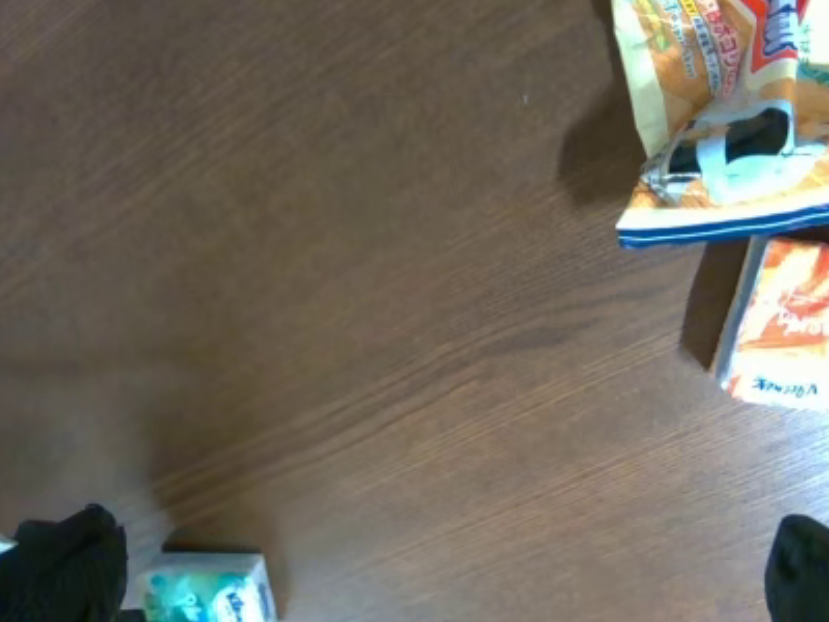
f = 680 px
the small orange sachet located at (807, 291) lateral side vs the fingertips	Right.
the yellow snack bag located at (788, 144) lateral side vs the fingertips	Right.
the small orange sachet located at (807, 291) forward separation from the gripper tips along the gripper's pointing direction	0.205 m.
forward distance from the fingertips along the gripper's pointing direction to the yellow snack bag located at (788, 144)	0.183 m.
